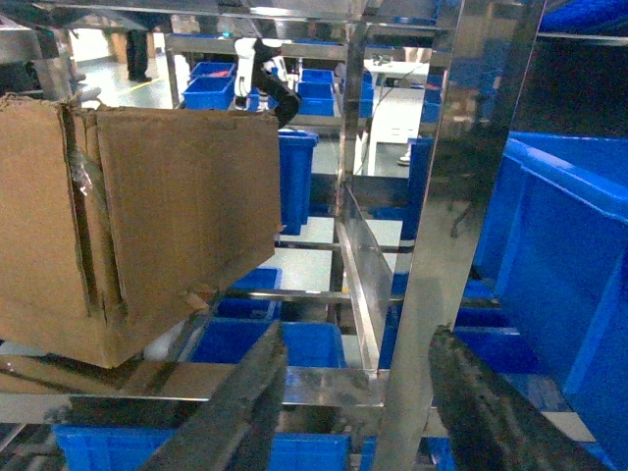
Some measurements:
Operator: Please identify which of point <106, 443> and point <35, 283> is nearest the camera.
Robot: Out of point <106, 443> and point <35, 283>, closest to the camera is point <35, 283>.
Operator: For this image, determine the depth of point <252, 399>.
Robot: The range from the camera to point <252, 399> is 0.07 m.
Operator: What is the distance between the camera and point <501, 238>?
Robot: The scene depth at point <501, 238> is 0.42 m.
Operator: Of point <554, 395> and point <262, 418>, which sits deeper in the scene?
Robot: Of point <554, 395> and point <262, 418>, the more distant from the viewpoint is point <554, 395>.
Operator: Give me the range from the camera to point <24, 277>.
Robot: The camera is separated from point <24, 277> by 0.28 m.
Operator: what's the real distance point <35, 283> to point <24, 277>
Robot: The segment joining point <35, 283> and point <24, 277> has a length of 0.01 m.
